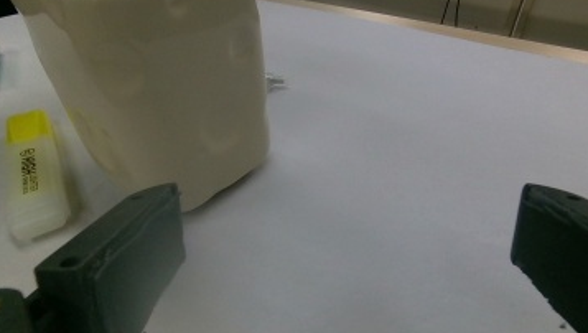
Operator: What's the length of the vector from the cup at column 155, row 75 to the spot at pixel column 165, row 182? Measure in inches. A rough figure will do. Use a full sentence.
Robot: The 3D distance between the cup at column 155, row 75 and the spot at pixel column 165, row 182 comes to 2 in.
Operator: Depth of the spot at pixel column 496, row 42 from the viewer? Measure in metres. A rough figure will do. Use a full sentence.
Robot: The spot at pixel column 496, row 42 has a depth from the camera of 0.41 m.
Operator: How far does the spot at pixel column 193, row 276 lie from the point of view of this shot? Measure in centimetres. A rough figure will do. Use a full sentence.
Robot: The spot at pixel column 193, row 276 appears at a camera distance of 16 cm.
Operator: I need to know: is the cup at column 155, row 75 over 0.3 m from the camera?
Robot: nope
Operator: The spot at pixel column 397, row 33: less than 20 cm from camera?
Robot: nope
